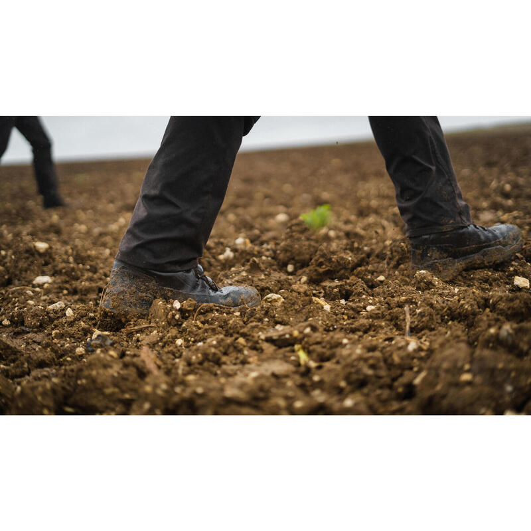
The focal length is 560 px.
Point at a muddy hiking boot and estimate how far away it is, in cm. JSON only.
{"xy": [166, 287], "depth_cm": 108.9}
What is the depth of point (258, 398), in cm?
83.7
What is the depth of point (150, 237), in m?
1.048
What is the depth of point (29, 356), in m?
1.008
